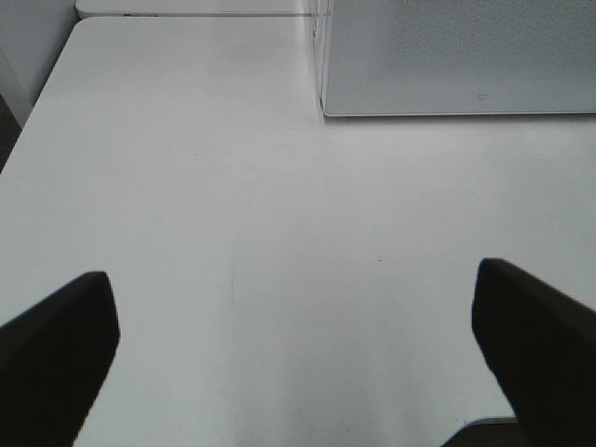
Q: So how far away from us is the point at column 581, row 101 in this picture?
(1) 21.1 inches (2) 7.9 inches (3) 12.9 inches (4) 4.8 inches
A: 1
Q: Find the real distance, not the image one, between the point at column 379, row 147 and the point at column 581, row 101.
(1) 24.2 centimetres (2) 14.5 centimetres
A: 1
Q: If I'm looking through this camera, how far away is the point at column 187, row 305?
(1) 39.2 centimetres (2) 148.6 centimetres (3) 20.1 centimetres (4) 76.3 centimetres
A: 1
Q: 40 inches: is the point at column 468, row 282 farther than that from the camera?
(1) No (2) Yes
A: 1
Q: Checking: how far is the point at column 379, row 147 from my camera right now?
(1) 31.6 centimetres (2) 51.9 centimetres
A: 2
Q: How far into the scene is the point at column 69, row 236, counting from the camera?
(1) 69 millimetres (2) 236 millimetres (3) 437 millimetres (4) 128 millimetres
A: 3
